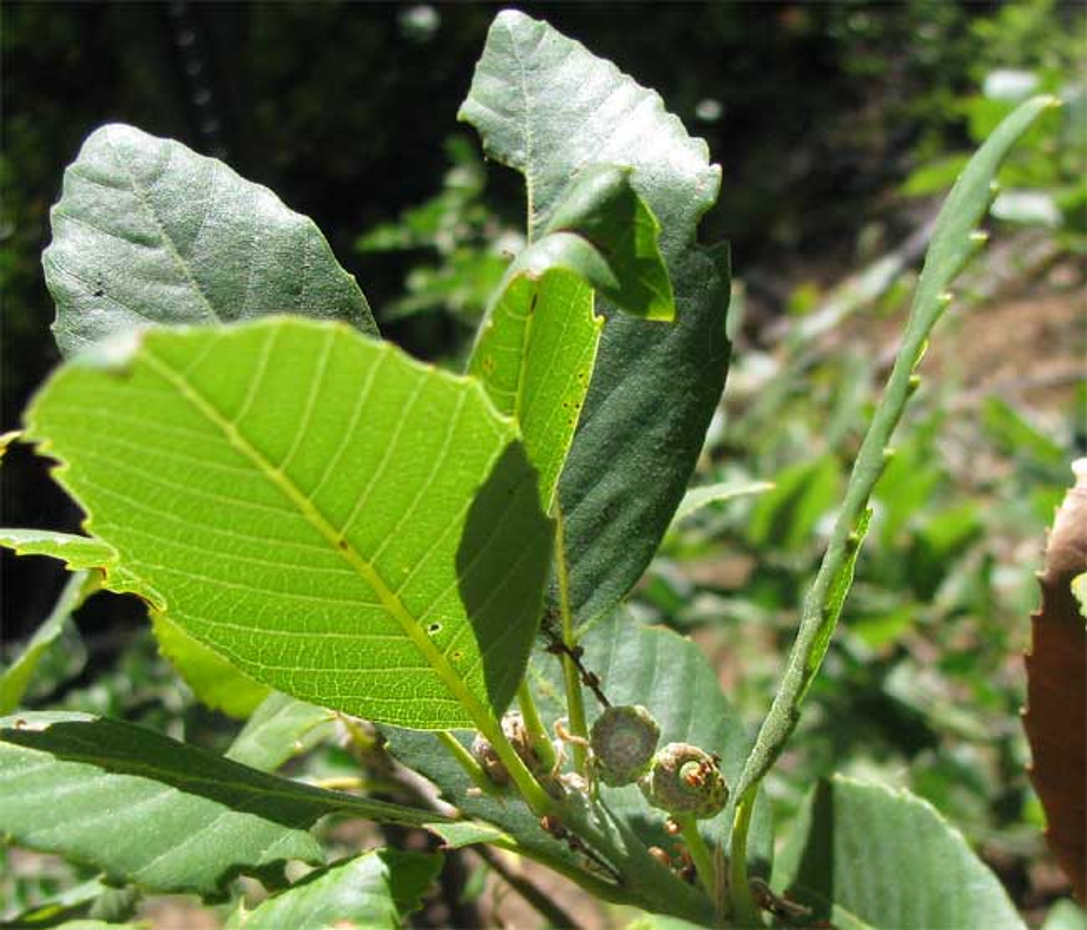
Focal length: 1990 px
Operator: What's the camera's distance to the thin green stem located at (569, 641) in centimeters?
Robot: 22.1
Operator: What's the camera's distance to point (310, 353) in centimeters?
Robot: 16.9
Operator: What's the camera's distance to the immature acorn located at (686, 781) in centimeters?
Robot: 20.5
Operator: What's the camera's distance to the green oak leaf located at (636, 357) in centimeters?
Robot: 22.4
Operator: What's the camera's distance to the brown dried leaf located at (1061, 689) in centimeters?
Robot: 22.5
Operator: What's the camera's distance to point (713, 357) in centimeters?
Robot: 22.1
Operator: If I'm looking through this camera, how far away is point (330, 529) in centimeters?
Robot: 18.1
Operator: depth from camera for point (1071, 694)
I need it in centimeters.
Robot: 22.5
